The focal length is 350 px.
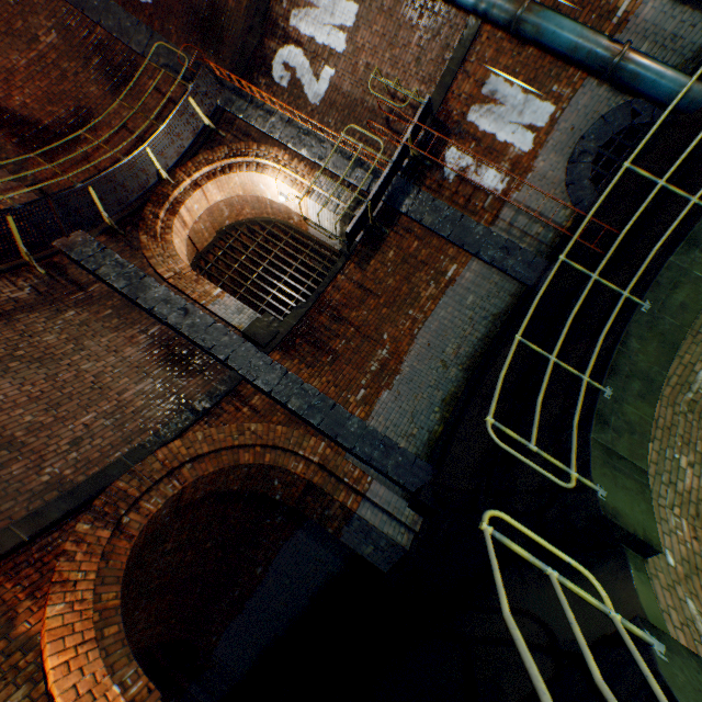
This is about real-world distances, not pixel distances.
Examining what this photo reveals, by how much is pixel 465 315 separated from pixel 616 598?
6.06 meters

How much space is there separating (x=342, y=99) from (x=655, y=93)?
6395 millimetres

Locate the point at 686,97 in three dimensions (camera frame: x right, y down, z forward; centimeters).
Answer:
(597, -453, 626)

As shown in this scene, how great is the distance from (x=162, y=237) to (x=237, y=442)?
18.4 feet

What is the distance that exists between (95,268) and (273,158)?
194 inches

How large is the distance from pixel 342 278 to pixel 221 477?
202 inches

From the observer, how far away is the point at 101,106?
9164 mm

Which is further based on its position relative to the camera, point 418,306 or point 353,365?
point 418,306

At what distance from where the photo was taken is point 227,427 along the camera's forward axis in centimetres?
620

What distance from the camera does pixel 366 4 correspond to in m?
7.96

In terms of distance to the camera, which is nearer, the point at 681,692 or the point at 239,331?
the point at 681,692

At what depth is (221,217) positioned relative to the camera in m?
11.4

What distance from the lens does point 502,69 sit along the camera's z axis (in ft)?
24.7

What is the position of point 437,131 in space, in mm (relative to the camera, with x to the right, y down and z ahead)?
(2033, -5194, 8289)

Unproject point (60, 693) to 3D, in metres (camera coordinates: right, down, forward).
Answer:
(-2.52, 2.98, 3.05)

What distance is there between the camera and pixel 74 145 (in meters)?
8.86

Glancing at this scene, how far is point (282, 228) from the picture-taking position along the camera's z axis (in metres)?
12.0

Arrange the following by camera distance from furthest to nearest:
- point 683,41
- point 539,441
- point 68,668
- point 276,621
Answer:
point 276,621 → point 683,41 → point 539,441 → point 68,668

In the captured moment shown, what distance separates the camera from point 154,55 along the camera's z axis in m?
9.10

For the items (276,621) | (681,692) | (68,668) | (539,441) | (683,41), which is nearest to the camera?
(681,692)

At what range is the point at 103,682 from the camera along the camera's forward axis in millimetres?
3258

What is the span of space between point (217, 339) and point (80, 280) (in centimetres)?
321

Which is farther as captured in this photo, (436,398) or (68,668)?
(436,398)
